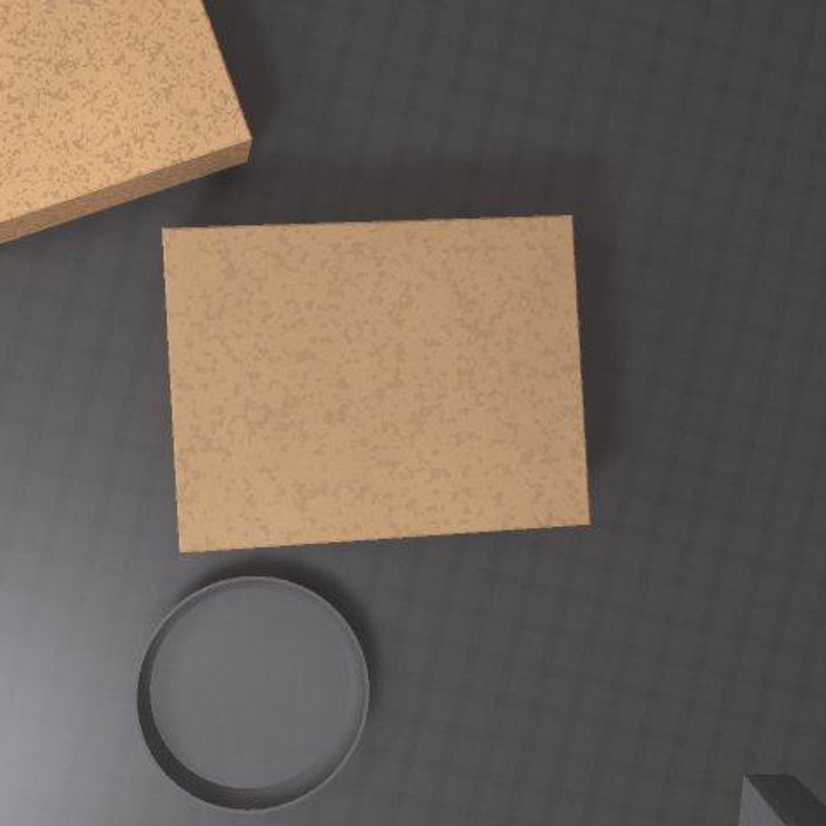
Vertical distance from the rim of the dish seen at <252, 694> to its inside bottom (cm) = 1.0
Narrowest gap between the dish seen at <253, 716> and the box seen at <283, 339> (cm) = 1.4
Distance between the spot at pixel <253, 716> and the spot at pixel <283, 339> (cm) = 14.1
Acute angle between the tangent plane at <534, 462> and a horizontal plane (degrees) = 0
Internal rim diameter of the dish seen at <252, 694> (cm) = 8.1
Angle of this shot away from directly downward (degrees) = 13
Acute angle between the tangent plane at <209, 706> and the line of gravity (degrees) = 90
